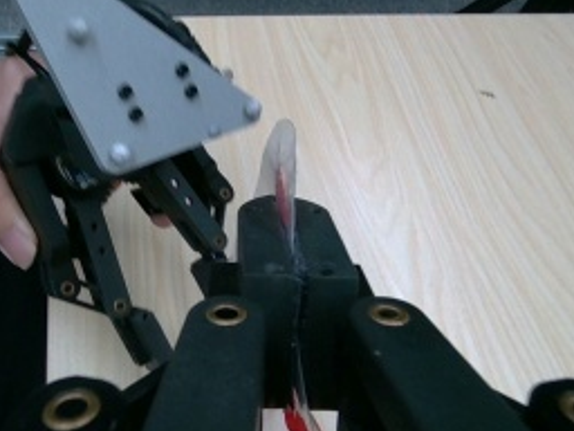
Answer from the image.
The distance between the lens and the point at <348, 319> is 7.4 cm.
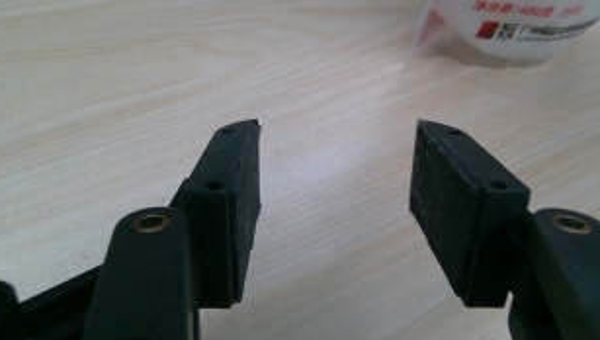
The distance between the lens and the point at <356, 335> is 13.5 cm.
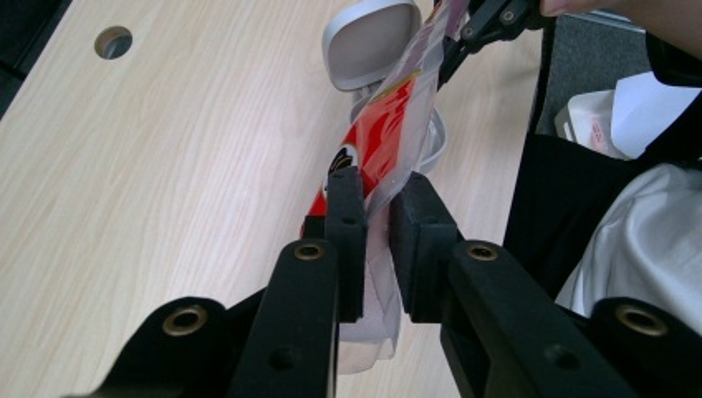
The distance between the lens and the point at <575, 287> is 39.6 cm.
